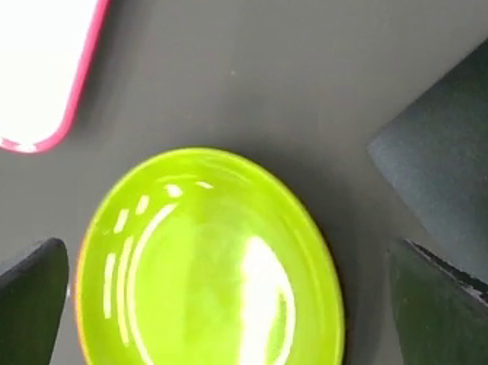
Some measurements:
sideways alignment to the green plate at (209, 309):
Left by 0.5 inches
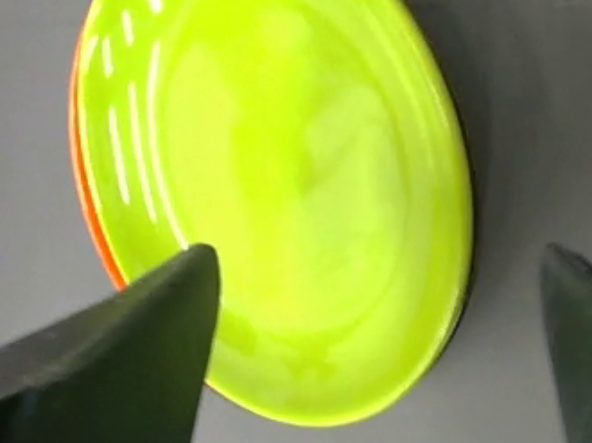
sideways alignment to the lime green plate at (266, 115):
Left by 1.4 inches
